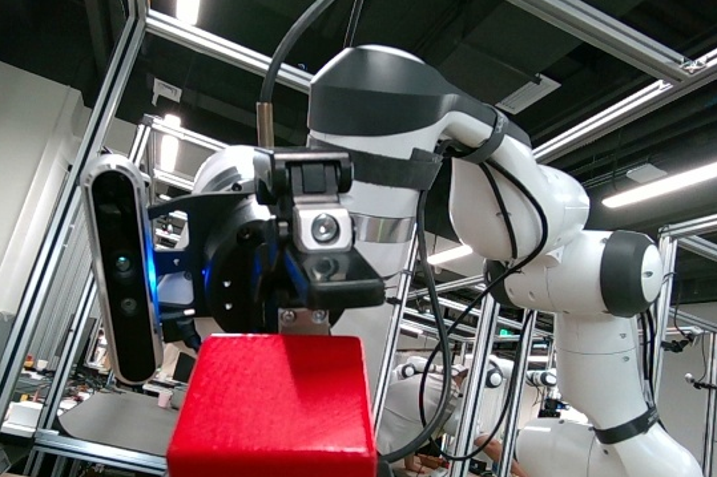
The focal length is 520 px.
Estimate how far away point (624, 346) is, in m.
0.651
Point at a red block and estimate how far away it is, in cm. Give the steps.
Location: (270, 456)
Endpoints: (166, 455), (375, 455)
Size in pixels = 375 - 166 = 209 px
Real size ~ 4.7 cm
Depth = focal length * real size / size in pixels = 520 * 4.7 / 209 = 11.7 cm
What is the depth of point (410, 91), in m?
0.338
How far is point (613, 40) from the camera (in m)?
1.017
